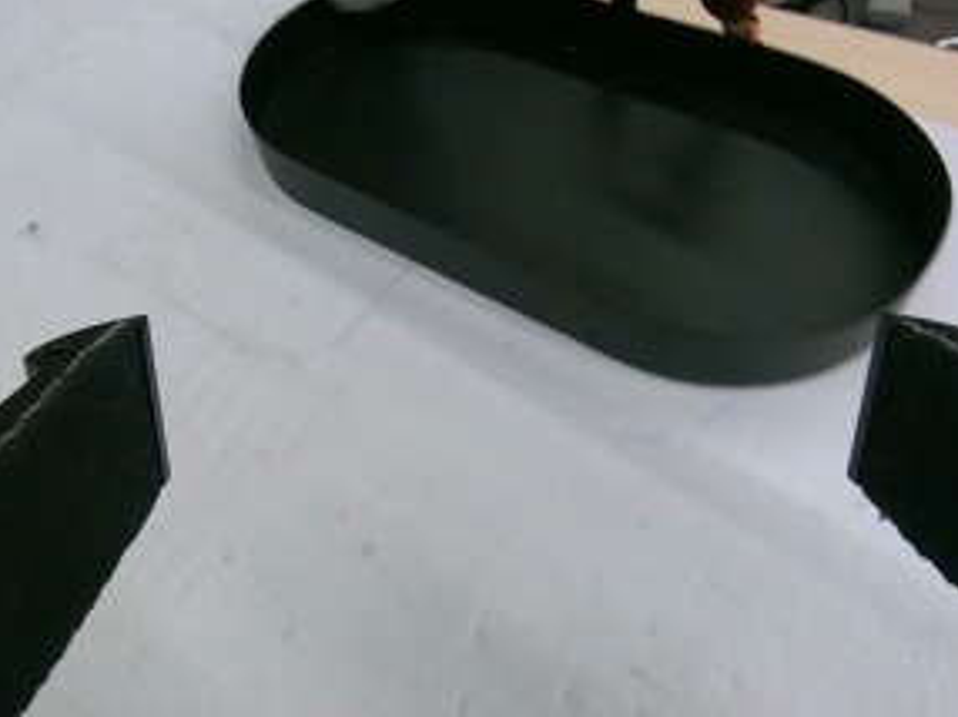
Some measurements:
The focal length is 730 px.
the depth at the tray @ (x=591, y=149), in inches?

12.6 in

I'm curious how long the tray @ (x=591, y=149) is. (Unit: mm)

294 mm

